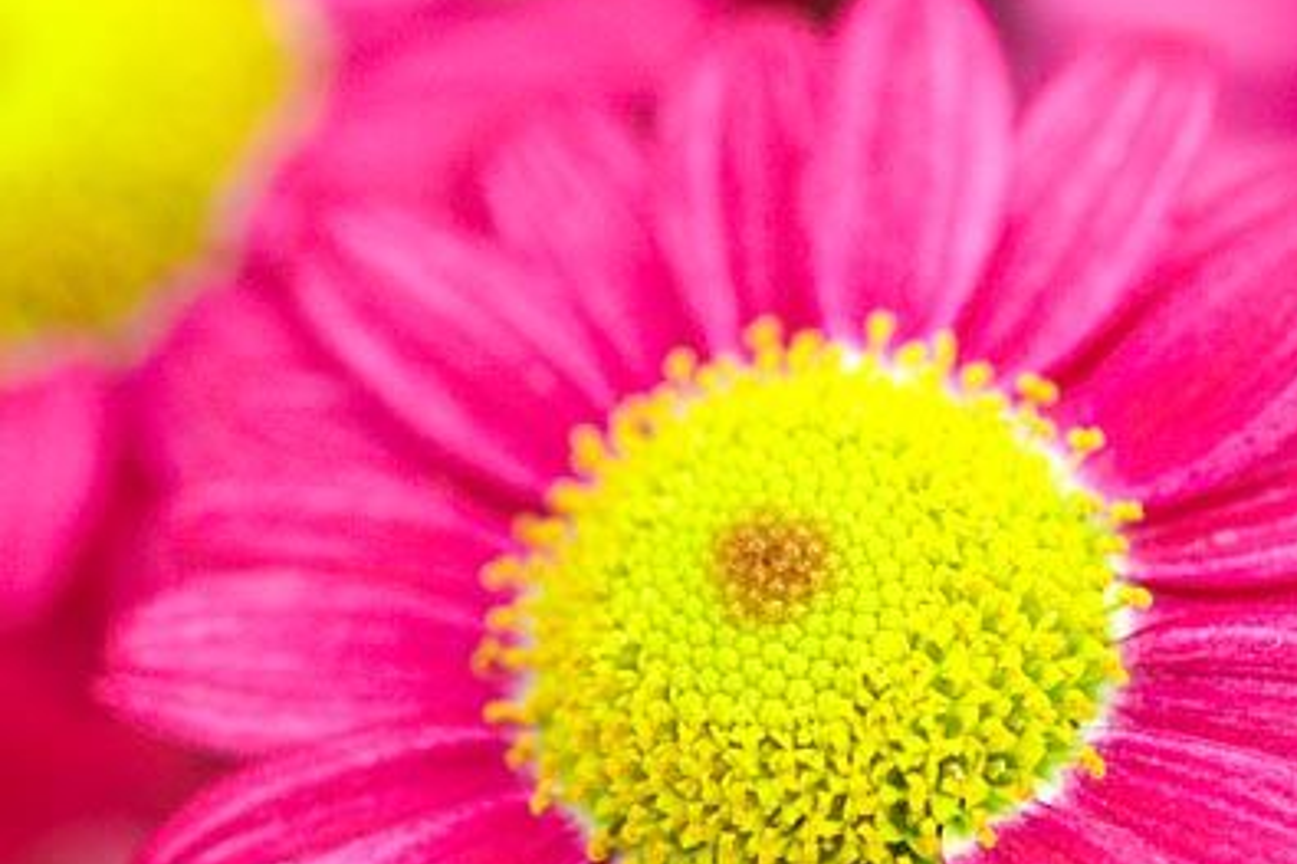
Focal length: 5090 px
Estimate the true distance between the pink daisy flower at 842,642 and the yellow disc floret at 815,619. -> Around 0.1 centimeters, point to point.
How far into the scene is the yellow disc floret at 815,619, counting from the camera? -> Close to 15.0 centimeters.
